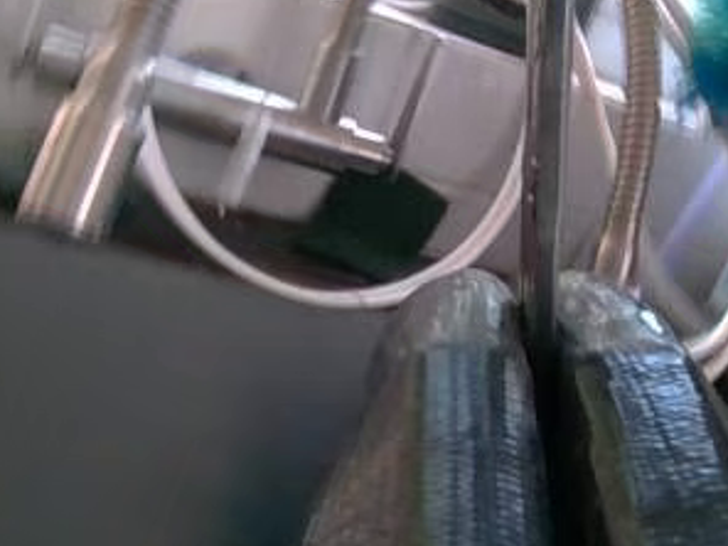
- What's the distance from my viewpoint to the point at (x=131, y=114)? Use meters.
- Estimated at 0.260m.
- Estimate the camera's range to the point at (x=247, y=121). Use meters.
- It's about 0.448m away.
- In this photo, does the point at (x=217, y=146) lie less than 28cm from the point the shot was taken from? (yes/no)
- no
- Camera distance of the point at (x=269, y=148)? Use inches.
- Around 19.0in.
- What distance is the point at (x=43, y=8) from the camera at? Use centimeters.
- Its depth is about 48.3cm.
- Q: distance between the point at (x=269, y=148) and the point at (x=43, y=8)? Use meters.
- Approximately 0.129m.
